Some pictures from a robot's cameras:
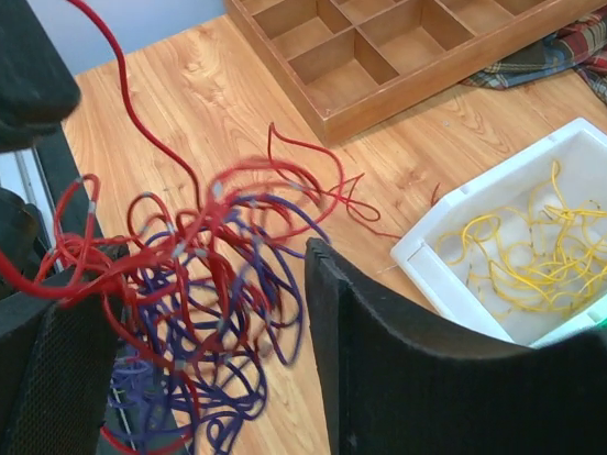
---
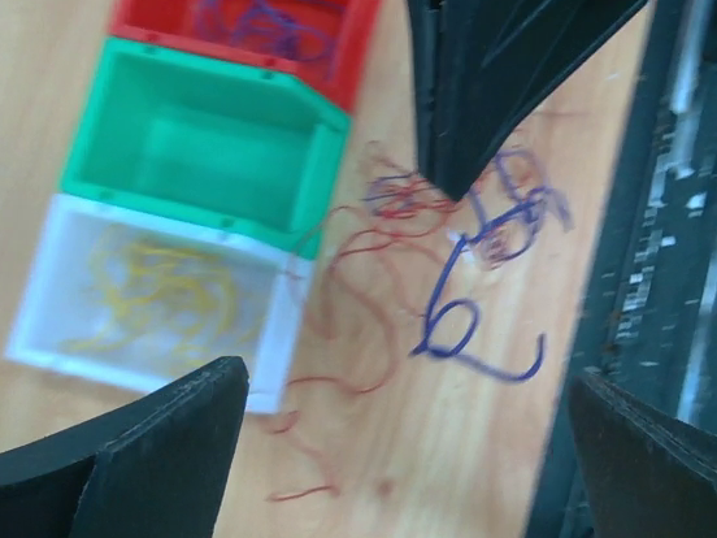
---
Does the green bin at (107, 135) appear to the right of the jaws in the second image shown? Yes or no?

No.

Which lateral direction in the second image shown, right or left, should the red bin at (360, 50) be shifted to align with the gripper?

right

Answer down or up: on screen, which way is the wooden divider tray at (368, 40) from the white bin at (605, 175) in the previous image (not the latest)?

up

